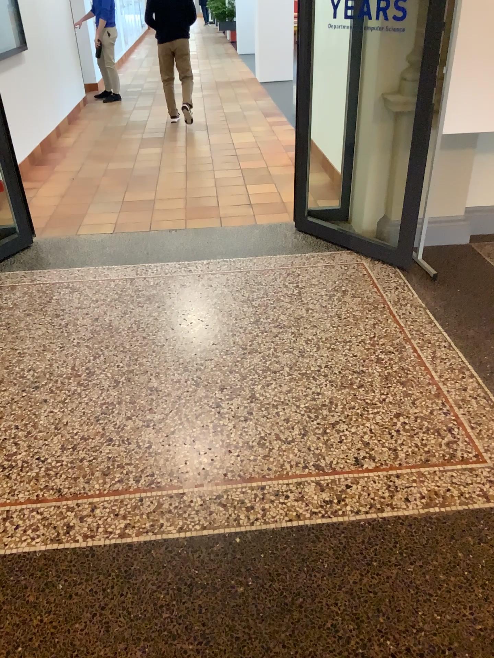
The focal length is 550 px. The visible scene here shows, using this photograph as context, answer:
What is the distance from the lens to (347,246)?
3.46 meters

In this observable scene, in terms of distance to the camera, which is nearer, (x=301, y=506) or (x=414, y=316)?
(x=301, y=506)

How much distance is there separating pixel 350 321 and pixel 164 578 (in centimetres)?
158

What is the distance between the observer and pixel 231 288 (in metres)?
3.08

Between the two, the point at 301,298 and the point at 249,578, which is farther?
the point at 301,298

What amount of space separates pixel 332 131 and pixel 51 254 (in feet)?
7.88

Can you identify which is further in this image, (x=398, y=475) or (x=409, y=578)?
(x=398, y=475)

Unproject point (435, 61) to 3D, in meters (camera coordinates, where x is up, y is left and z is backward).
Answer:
(1.24, -0.90, -2.61)

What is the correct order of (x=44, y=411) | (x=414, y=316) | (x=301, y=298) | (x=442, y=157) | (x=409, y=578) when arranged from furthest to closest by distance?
(x=442, y=157) → (x=301, y=298) → (x=414, y=316) → (x=44, y=411) → (x=409, y=578)

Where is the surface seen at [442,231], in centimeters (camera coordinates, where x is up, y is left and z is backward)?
(57, -125, -347)

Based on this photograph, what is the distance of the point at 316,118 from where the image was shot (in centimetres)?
450

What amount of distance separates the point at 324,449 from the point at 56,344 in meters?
1.40

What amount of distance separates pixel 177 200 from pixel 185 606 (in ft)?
11.0

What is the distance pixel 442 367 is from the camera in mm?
2377

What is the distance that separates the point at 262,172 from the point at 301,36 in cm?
179

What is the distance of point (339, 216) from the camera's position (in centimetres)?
368

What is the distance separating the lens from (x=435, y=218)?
3.44m

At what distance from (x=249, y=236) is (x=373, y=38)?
138 centimetres

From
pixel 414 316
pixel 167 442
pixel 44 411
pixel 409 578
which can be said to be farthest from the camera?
pixel 414 316

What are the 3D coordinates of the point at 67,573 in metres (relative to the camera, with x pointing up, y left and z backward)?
(-0.73, 0.52, -1.58)

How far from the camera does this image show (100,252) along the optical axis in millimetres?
3557

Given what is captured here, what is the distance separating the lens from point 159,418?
215 centimetres

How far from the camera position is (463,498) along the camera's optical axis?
1.77m
